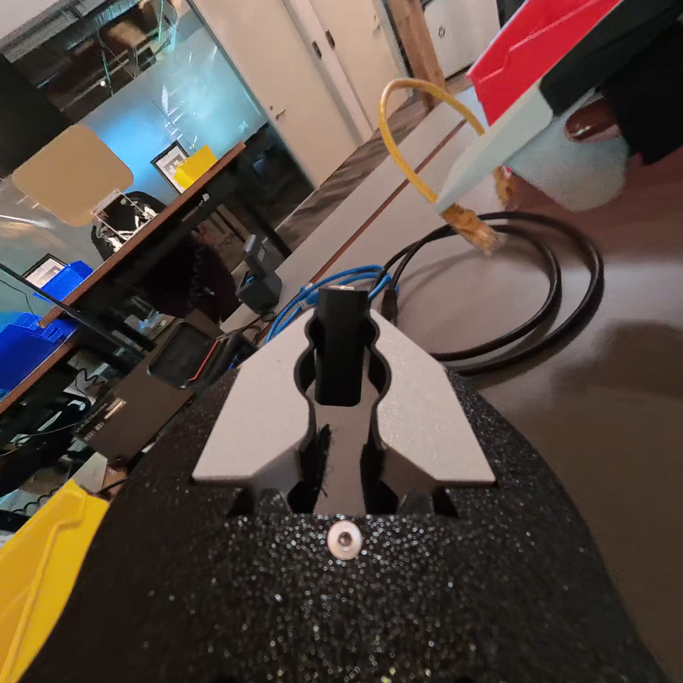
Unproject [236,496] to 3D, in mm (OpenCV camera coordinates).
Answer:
(-22, 32, 60)

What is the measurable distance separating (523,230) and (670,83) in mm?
128

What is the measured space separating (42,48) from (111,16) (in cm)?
65.7

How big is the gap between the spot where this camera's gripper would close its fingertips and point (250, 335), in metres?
0.305

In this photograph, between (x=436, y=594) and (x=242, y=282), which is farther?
(x=242, y=282)

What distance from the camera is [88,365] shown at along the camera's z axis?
187.9cm

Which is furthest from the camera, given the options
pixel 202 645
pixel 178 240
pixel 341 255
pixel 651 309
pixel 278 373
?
pixel 178 240

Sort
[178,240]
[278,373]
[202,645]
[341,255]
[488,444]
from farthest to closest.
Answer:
1. [178,240]
2. [341,255]
3. [278,373]
4. [488,444]
5. [202,645]

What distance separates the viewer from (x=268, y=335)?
0.344 meters

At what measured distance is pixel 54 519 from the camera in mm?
169

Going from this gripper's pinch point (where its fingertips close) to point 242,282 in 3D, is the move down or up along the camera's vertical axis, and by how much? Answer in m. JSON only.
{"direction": "up", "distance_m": 0.076}

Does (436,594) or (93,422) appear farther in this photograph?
(93,422)

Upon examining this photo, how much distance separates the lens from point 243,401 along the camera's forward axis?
8.2cm

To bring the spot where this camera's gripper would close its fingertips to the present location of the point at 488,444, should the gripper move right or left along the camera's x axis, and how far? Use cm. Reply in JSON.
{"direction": "right", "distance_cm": 3.6}

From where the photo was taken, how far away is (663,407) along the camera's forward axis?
0.124 metres

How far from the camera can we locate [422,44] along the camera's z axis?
269.9 centimetres

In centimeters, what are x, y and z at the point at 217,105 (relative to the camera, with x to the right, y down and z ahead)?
(-135.7, -258.4, 313.7)

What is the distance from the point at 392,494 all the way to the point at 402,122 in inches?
178.74

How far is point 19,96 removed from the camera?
0.936 metres

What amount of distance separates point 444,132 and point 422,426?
0.605 metres

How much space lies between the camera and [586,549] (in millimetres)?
52

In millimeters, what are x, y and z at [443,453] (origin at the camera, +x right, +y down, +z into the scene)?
(24, 27, 68)

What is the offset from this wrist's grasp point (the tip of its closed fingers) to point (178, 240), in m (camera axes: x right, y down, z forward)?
(-0.792, -0.474, 1.239)

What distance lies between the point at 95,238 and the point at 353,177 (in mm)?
2596

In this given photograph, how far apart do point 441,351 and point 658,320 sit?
111 millimetres

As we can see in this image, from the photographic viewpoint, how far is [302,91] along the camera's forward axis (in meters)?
3.523

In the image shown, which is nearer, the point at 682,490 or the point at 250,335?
the point at 682,490
